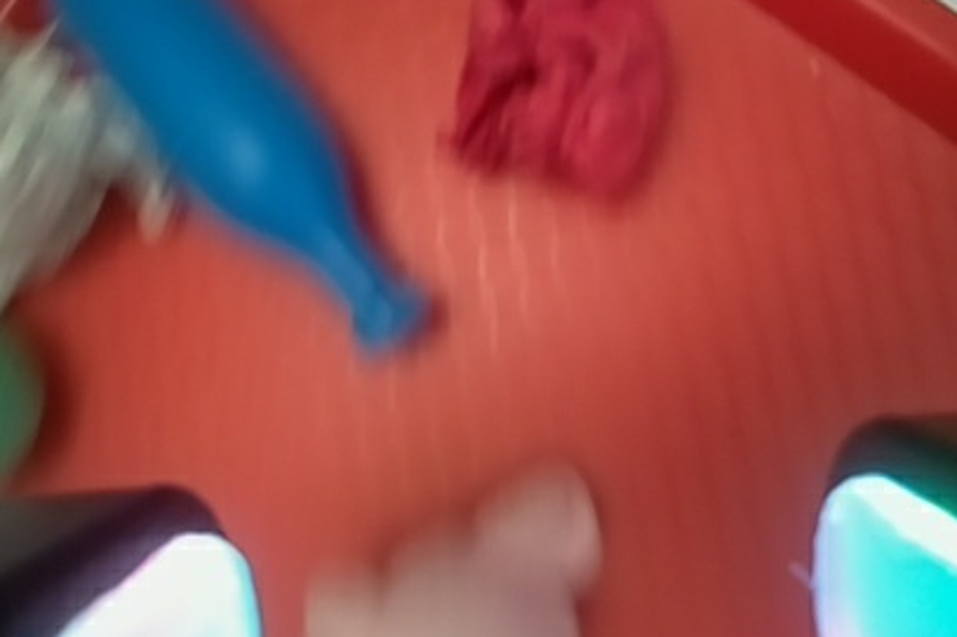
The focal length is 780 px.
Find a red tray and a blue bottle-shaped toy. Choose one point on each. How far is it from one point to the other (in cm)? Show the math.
Red tray: at (882, 224), depth ≈ 17.4 cm
Blue bottle-shaped toy: at (219, 106), depth ≈ 15.8 cm
Difference in the image plane ≈ 14.5 cm
Depth difference = 17.4 - 15.8 = 1.6 cm
Total distance = sqrt(difference in the image plane^2 + depth difference^2) = sqrt(14.5^2 + 1.6^2) = 14.6 cm
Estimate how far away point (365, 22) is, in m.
0.184
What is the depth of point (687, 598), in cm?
17.0
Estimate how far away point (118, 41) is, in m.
0.162
